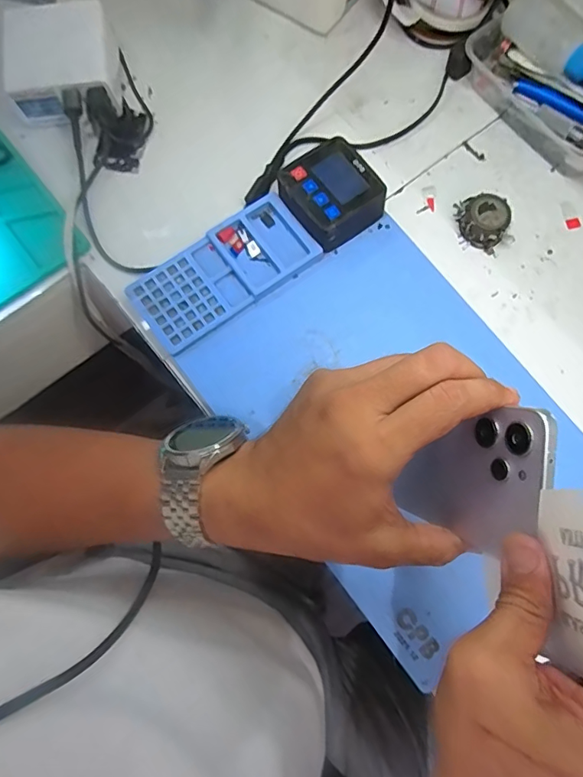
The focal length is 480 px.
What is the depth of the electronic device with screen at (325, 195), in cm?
40.3
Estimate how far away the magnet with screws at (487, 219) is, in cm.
41.5
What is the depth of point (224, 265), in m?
0.389
